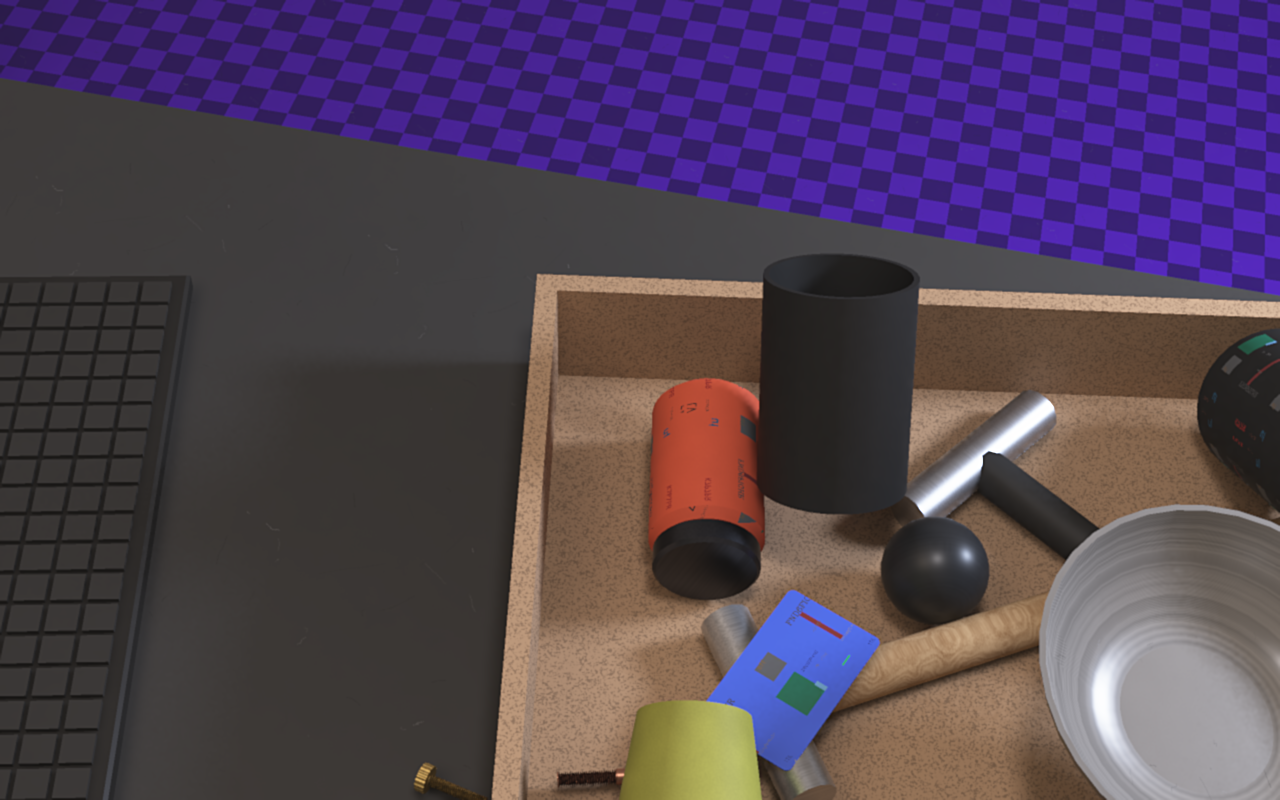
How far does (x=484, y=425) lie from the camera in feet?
3.583

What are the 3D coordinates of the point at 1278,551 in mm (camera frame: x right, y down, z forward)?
(309, 73, 929)

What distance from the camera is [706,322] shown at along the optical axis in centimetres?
107.5

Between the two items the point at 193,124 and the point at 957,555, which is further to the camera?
the point at 193,124

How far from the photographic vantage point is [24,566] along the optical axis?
3.287 feet

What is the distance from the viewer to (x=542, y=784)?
94.4cm

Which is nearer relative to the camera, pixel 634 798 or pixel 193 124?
pixel 634 798

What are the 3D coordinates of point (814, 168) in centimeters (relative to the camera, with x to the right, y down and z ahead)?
(19.8, -26.3, 218.1)

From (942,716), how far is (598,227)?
1.285 ft

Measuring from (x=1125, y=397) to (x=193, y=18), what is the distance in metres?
1.533

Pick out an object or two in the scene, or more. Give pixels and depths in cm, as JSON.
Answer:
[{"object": "bolt", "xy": [442, 785], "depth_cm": 93.5}, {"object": "jar", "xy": [705, 490], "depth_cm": 98.6}]

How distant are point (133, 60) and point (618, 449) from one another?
4.580ft

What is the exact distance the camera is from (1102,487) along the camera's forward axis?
3.513ft

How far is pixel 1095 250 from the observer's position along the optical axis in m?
2.108

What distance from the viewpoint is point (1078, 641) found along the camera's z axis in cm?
91.0

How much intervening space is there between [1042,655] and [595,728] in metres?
0.232

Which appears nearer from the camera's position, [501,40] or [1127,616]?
[1127,616]

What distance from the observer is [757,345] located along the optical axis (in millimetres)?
1089
